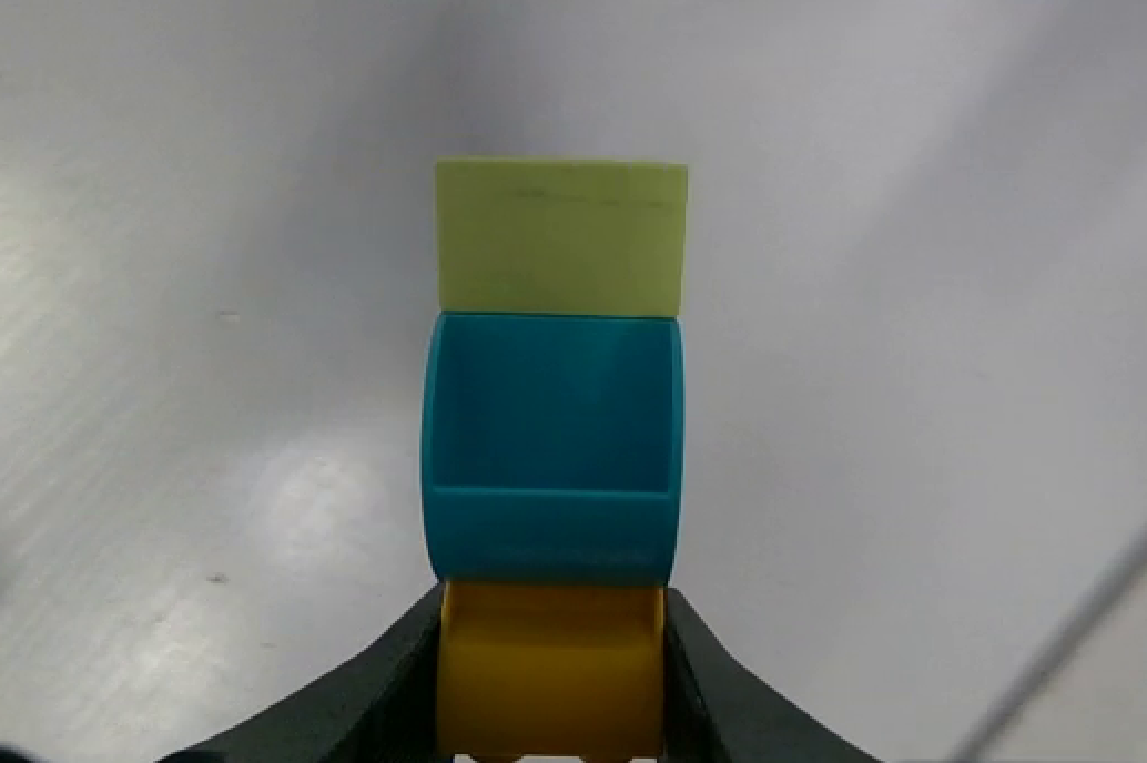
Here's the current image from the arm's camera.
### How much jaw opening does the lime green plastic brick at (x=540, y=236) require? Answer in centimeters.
Roughly 1.8 centimeters

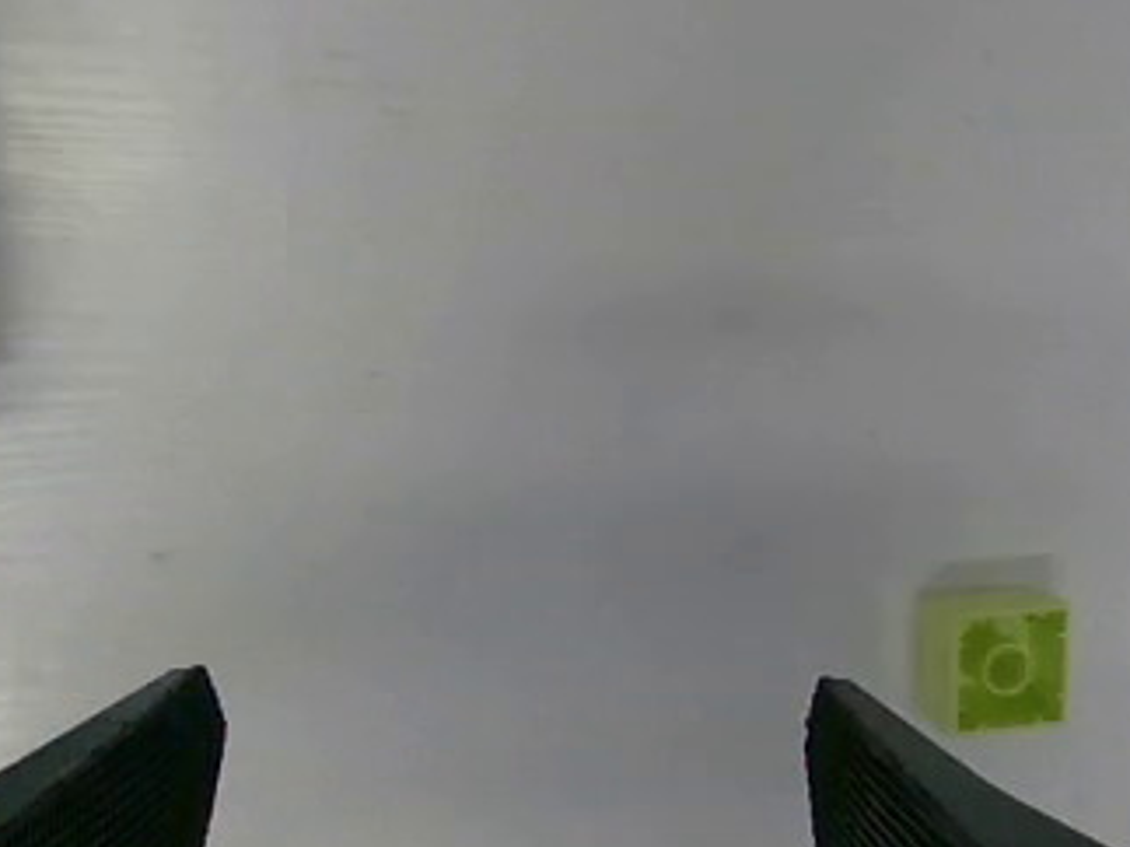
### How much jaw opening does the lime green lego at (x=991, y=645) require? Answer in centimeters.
Roughly 4.0 centimeters

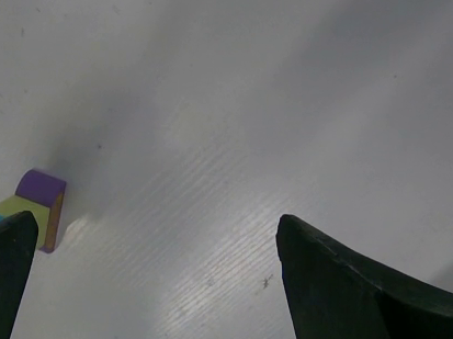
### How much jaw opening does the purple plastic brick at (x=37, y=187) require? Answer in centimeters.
Roughly 3.3 centimeters

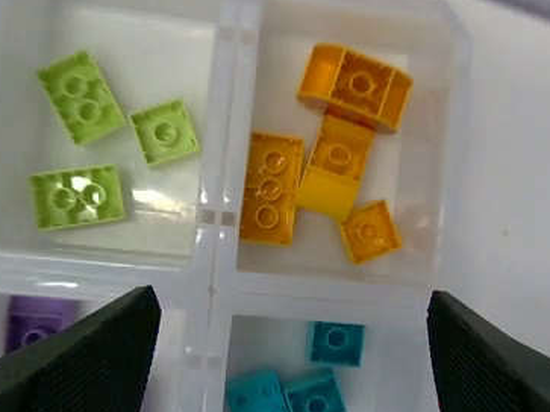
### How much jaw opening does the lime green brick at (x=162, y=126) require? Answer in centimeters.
Roughly 3.0 centimeters

